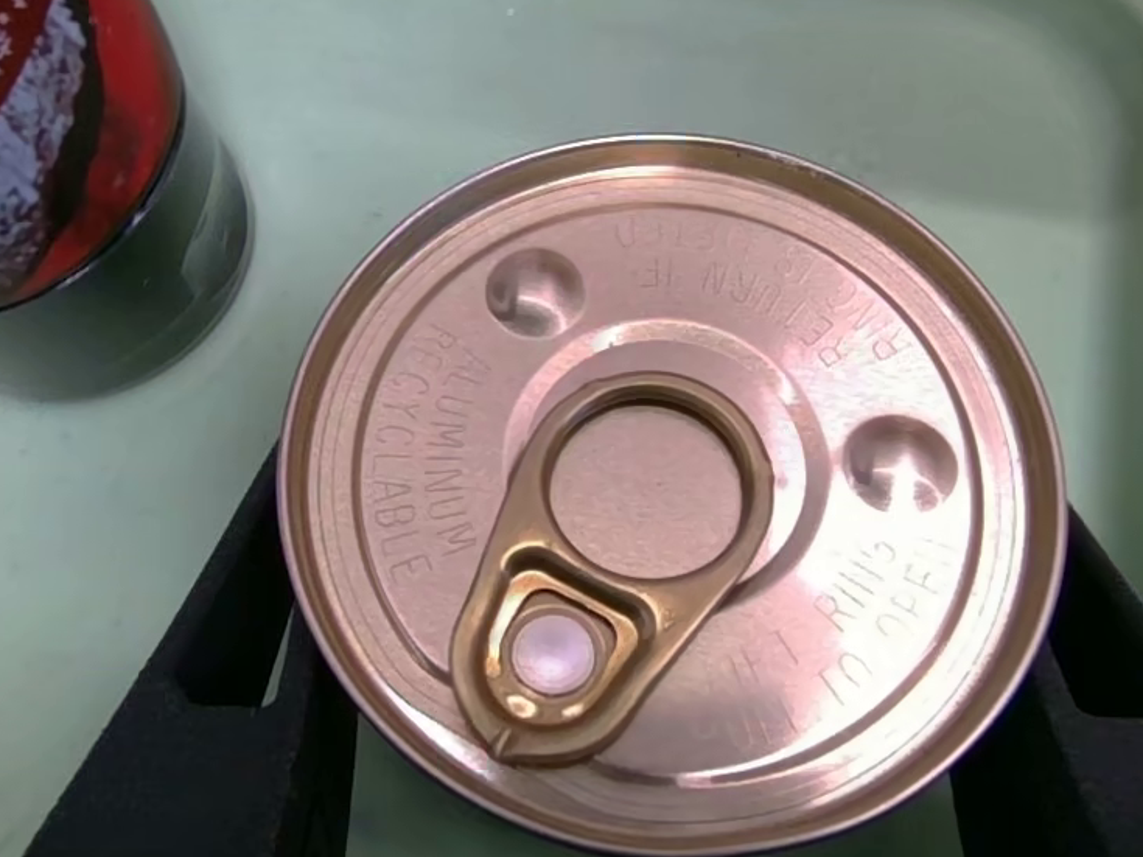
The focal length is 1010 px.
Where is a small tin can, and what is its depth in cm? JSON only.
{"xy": [678, 509], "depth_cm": 8.5}
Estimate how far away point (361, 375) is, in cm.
9.1
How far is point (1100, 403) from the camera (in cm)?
12.6
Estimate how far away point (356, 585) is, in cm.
8.5
